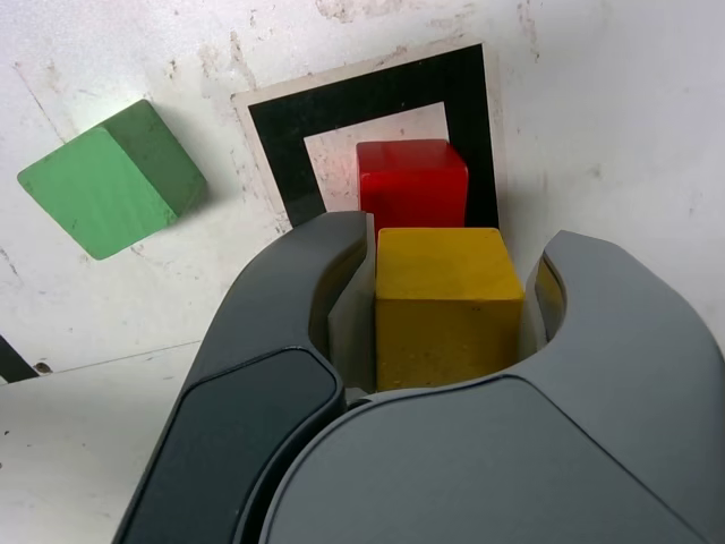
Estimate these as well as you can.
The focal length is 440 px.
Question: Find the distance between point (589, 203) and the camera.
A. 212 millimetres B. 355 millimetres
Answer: A

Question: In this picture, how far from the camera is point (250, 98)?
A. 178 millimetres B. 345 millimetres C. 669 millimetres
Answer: A

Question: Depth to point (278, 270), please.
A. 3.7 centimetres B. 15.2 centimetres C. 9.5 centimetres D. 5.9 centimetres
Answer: C

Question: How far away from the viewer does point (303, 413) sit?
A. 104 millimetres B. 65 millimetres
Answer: B

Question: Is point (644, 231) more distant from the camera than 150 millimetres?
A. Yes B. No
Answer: A

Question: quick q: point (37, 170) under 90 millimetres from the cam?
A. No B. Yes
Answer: A

